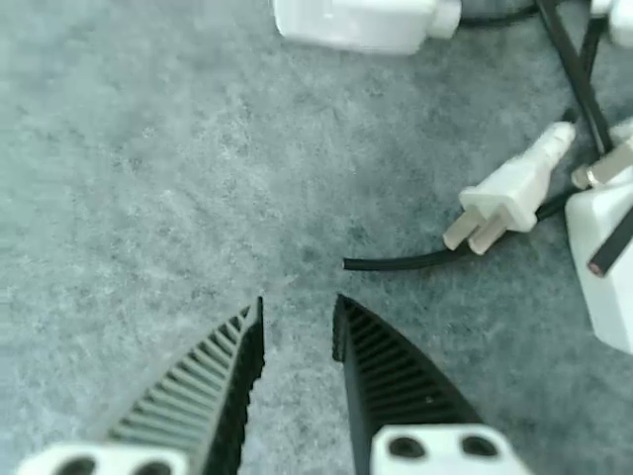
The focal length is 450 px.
Question: In this image, is the outlet block near (356, 21) over 8 cm away from the camera?
Answer: Yep.

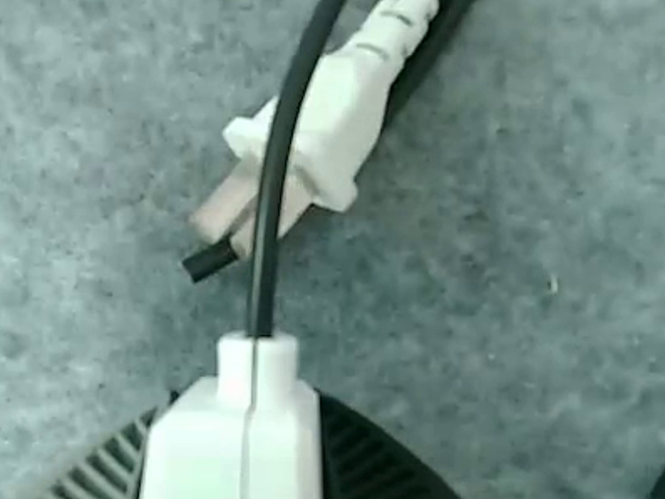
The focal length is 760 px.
Question: In this image, is point (461, 431) over 5 cm away from the camera?
Answer: Yep.

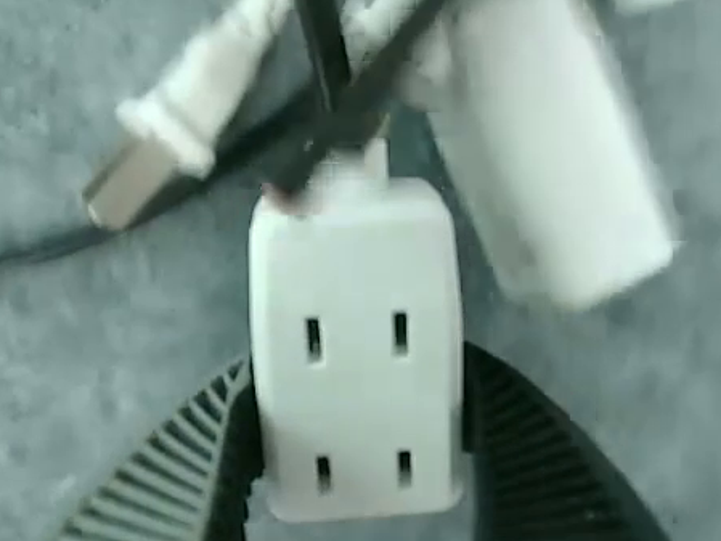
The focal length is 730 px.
Question: In this image, is the loose white plug near (180, 126) over 5 cm away from the camera?
Answer: Yep.

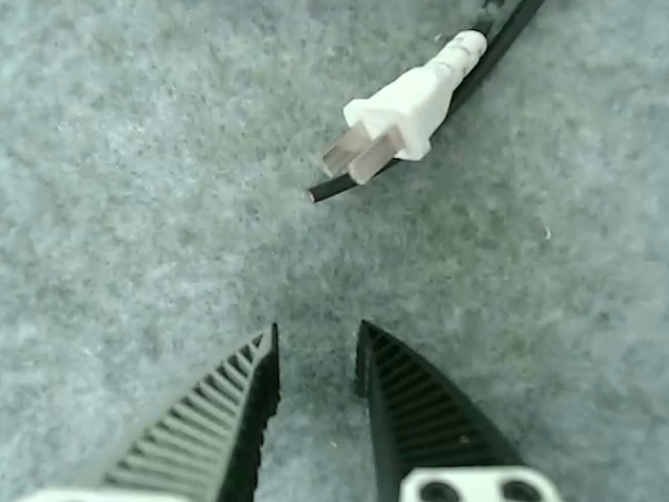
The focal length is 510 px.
Question: In this image, is the loose plug near (401, 112) over 20 cm away from the camera?
Answer: Nope.

